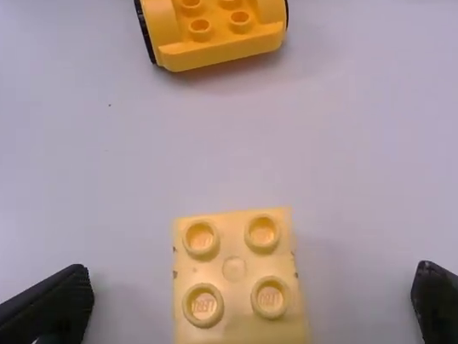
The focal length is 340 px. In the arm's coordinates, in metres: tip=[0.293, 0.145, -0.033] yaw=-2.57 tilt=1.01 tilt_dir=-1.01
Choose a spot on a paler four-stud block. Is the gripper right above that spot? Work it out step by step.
Paler four-stud block: pixel (235, 318)
Going straight down, the gripper lands at: (251, 282)
Error right in the picture: about -0.004 m
Error up in the picture: about -0.012 m
Picture right, in the arm's axes = (cos(yaw), sin(yaw)) = (cos(-2.57), sin(-2.57)) = (-0.841, -0.541)
Picture up, in the arm's axes = (-sin(yaw), cos(yaw)) = (0.541, -0.841)
Move = error right * picture right + error up * picture up = -0.004 * (-0.841, -0.541) + (-0.012) * (0.541, -0.841) = (-0.003, 0.012) m
Target = tip + move = (0.293, 0.145) + (-0.003, 0.012) = (0.290, 0.157) m
Length of the move = sqrt((-0.003)^2 + 0.012^2) = 0.012 m
Lined up (within 0.02 m)? 0.012 < 0.02, so yes
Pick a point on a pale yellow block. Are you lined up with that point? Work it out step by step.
Pale yellow block: pixel (233, 292)
Going straight down, the gripper lands at: (251, 282)
Error right in the picture: about -0.005 m
Error up in the picture: about -0.005 m
Picture right, in the arm's axes = (cos(yaw), sin(yaw)) = (cos(-2.57), sin(-2.57)) = (-0.841, -0.541)
Picture up, in the arm's axes = (-sin(yaw), cos(yaw)) = (0.541, -0.841)
Move = error right * picture right + error up * picture up = -0.005 * (-0.841, -0.541) + (-0.005) * (0.541, -0.841) = (0.001, 0.007) m
Target = tip + move = (0.293, 0.145) + (0.001, 0.007) = (0.294, 0.152) m
Length of the move = sqrt(0.001^2 + 0.007^2) = 0.007 m
Lined up (within 0.02 m)? 0.007 < 0.02, so yes
